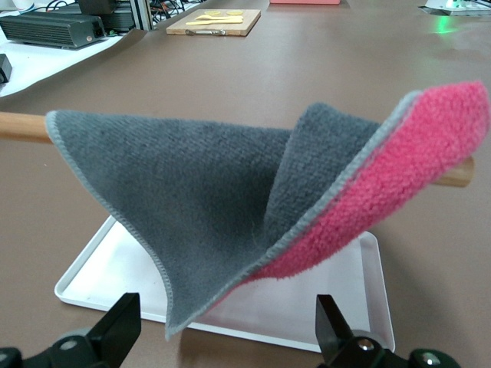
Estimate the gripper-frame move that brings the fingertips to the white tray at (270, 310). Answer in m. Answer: right 0.026 m / down 0.029 m / forward 0.043 m
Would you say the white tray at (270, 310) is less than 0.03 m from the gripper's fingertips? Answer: no
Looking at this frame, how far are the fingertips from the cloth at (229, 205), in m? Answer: 0.056 m
